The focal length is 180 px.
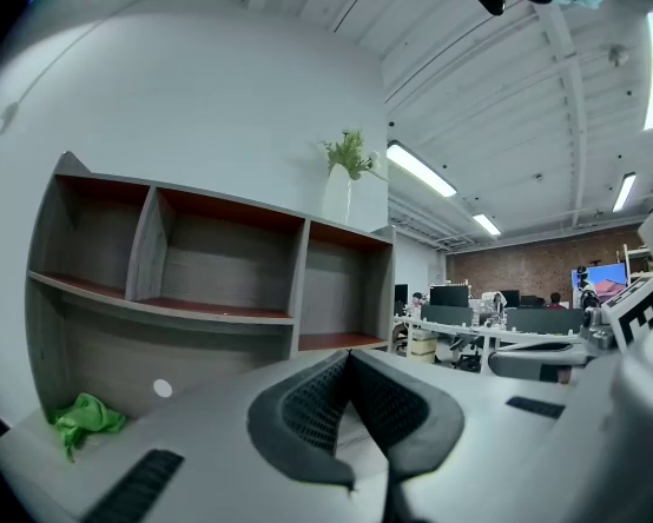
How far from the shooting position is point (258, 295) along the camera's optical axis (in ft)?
1.401

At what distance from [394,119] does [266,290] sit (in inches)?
80.91

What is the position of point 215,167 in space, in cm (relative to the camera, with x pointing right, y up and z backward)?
(-29.8, 24.6, -40.9)

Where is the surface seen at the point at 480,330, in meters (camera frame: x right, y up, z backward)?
(1.750, -0.798, -1.526)

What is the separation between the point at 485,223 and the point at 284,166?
3831 mm

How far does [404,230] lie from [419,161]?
254.5 centimetres

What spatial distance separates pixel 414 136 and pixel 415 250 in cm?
307.2

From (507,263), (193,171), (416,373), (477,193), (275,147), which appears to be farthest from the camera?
(507,263)

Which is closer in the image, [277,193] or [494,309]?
[277,193]

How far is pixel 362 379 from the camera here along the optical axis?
9.0cm

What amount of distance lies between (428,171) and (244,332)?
2100 mm

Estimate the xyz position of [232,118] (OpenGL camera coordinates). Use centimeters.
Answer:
(-29.5, 43.4, -43.4)

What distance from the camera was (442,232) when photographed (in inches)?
146.54

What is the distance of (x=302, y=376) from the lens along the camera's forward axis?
75 mm

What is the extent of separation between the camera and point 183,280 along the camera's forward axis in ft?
1.180

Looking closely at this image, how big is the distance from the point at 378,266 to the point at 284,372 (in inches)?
18.19

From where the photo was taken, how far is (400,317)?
2.747 metres

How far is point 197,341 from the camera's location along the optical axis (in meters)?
0.353

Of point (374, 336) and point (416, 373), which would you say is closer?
point (416, 373)

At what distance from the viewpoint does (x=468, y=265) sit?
4103 mm

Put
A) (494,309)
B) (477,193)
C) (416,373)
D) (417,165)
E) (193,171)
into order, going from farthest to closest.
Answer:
(477,193) > (494,309) > (417,165) > (193,171) > (416,373)

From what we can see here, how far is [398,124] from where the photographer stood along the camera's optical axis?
1529mm

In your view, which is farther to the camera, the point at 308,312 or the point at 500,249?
the point at 500,249
